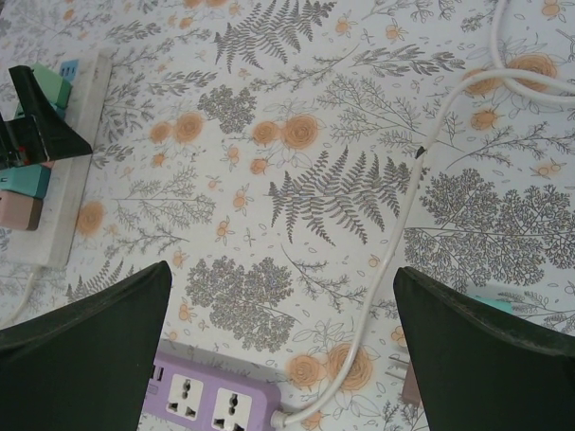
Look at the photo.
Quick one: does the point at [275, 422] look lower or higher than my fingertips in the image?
Lower.

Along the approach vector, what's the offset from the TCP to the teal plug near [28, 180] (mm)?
251 mm.

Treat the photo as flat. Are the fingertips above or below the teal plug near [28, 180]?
Below.

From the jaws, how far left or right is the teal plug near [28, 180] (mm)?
Left 314 mm.

